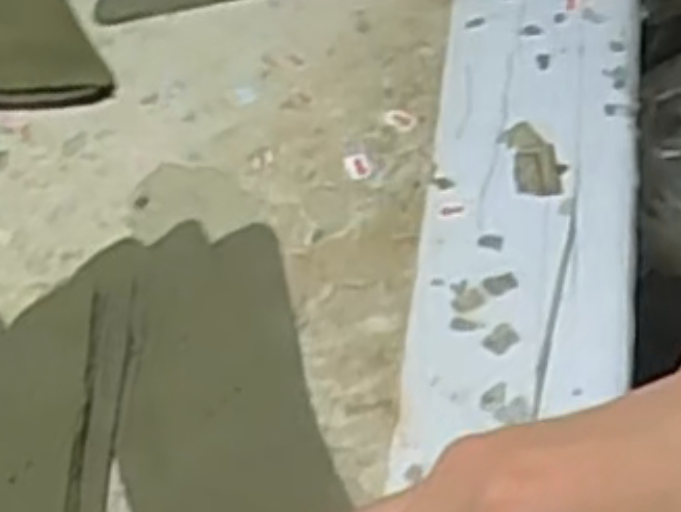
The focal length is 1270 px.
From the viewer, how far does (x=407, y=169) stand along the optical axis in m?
0.415

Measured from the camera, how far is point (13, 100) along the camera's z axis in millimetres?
443

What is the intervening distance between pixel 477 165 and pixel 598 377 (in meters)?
0.089

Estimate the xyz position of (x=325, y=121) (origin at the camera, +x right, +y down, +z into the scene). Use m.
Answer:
(-0.005, -0.046, 0.430)

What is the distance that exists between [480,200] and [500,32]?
0.269 ft

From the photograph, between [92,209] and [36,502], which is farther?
[92,209]

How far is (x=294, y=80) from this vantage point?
1.456 ft

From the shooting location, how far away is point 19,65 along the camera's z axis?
1.474ft

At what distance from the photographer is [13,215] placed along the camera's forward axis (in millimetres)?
412

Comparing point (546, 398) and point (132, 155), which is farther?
point (132, 155)

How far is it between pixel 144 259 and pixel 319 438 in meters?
0.081

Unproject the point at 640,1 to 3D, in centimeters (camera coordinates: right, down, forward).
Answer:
(11.1, -9.4, 46.8)

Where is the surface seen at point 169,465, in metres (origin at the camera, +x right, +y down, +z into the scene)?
(-0.046, 0.056, 0.346)

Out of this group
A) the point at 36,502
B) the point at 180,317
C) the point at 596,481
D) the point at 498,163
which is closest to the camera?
the point at 596,481

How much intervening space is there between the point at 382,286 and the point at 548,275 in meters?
0.050

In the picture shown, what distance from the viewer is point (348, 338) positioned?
0.374 m

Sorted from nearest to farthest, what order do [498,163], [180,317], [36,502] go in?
[36,502] < [180,317] < [498,163]

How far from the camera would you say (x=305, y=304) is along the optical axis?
15.04 inches

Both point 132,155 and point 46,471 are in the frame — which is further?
point 132,155

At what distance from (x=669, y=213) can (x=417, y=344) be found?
0.143 m

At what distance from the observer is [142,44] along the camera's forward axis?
0.461 metres

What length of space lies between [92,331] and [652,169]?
214mm

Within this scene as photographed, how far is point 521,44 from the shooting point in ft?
1.477
